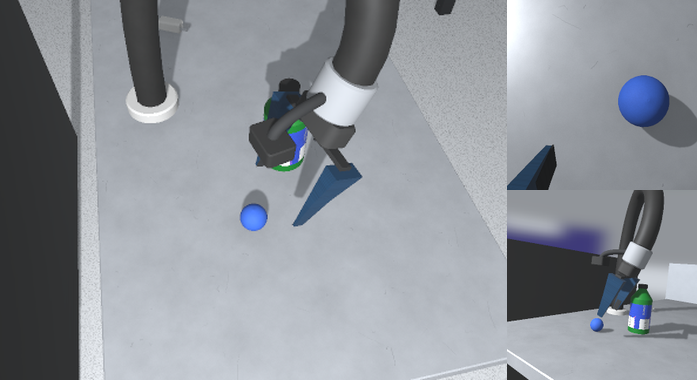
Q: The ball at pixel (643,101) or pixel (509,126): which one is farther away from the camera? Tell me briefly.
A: Pixel (509,126).
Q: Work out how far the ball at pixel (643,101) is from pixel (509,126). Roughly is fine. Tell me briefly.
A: They're about 12 cm apart.
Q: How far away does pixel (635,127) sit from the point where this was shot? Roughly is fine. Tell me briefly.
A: Pixel (635,127) sits about 19 cm away.
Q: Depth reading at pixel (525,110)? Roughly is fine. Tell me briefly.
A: That's 20 cm.
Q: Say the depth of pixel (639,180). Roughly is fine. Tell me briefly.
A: That's 19 cm.
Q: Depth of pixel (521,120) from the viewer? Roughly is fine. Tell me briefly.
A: Roughly 20 cm from the viewpoint.
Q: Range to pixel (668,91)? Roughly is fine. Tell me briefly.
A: The camera is 19 cm from pixel (668,91).
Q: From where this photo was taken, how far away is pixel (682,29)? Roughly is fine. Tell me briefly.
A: It's roughly 20 cm from the lens.
